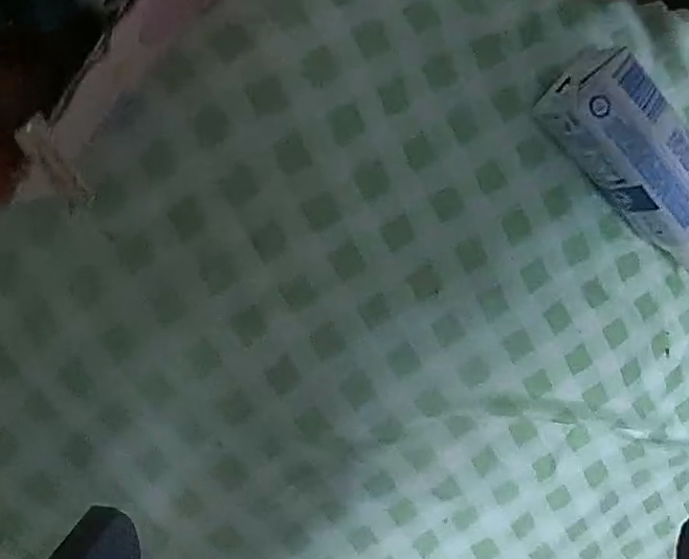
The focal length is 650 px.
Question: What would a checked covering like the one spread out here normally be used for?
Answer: Covering a table or other surface

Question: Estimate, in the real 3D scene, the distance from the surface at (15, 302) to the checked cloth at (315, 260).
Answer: 13.7 cm

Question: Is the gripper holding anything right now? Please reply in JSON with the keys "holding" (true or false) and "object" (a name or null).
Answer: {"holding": false, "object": null}

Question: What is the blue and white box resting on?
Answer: The blue and white box is resting on a green and white checked cloth.

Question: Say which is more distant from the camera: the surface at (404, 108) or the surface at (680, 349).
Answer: the surface at (680, 349)

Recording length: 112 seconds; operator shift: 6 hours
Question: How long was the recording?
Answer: 112 seconds

